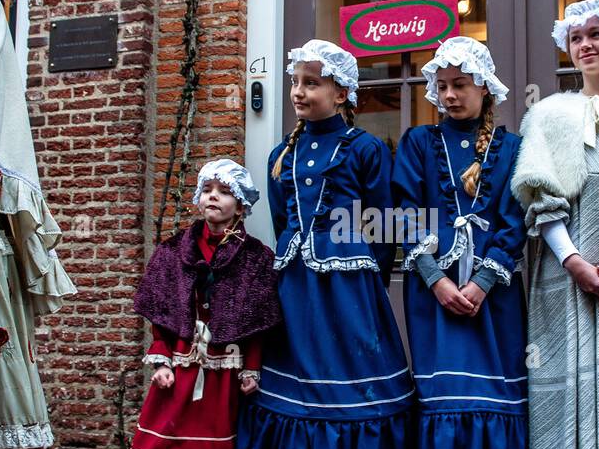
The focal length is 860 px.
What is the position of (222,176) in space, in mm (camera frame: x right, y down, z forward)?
(-320, -200, 3714)

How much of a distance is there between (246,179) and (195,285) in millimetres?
515

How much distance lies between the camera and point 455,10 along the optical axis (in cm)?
450

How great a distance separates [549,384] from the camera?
319cm

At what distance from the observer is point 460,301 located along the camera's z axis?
10.5 ft

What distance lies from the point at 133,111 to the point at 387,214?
194 centimetres

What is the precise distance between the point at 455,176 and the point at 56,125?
8.54ft

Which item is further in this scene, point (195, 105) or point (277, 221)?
point (195, 105)

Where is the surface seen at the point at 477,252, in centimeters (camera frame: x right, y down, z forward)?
(69, 11, 328)

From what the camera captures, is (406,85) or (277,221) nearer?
(277,221)

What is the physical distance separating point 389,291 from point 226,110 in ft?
4.33

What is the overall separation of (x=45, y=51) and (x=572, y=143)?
3155mm

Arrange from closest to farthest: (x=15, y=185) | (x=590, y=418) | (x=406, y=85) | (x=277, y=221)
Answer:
(x=15, y=185)
(x=590, y=418)
(x=277, y=221)
(x=406, y=85)

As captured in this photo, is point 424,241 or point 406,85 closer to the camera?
point 424,241

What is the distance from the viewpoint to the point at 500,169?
11.0 ft

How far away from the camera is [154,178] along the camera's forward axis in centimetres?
488

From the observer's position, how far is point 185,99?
4.81 metres

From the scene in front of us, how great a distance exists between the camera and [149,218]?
15.9ft

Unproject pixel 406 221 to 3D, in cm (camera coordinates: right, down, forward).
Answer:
(43, -1, 342)

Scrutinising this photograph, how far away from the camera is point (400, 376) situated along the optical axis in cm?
337

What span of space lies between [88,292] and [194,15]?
1.62m

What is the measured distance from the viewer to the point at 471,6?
4.51 metres

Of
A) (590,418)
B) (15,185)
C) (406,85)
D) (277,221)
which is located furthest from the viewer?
(406,85)
